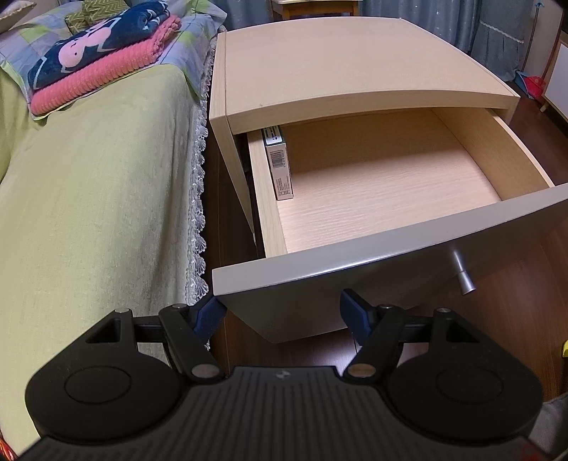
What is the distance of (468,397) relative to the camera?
4.2 cm

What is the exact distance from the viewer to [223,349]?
1.866 ft

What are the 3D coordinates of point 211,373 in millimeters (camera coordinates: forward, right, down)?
(60, -19, 37)

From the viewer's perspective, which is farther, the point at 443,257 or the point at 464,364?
the point at 443,257

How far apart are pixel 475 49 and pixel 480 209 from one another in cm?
220.0

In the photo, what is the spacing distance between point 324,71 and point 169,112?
385mm

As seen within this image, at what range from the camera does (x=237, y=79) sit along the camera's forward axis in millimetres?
257

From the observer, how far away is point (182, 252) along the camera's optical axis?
1.605ft

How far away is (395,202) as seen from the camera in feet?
0.976

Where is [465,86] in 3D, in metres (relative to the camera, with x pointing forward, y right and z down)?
(0.223, 0.213, -0.172)

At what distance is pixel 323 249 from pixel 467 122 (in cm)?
36.2

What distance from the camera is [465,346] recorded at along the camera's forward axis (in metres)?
0.061

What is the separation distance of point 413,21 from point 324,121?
1742mm

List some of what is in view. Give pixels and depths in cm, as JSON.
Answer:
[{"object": "metal knob", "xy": [463, 277], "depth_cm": 14.3}, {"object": "bed", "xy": [99, 184], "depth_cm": 30.1}, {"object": "box", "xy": [280, 167], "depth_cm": 26.9}, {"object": "nightstand", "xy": [355, 71], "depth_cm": 24.3}]

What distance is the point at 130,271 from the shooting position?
0.286m

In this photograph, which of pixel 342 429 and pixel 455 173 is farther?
pixel 455 173

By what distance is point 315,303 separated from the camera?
5.73 inches

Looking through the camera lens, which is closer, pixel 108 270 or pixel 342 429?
pixel 342 429
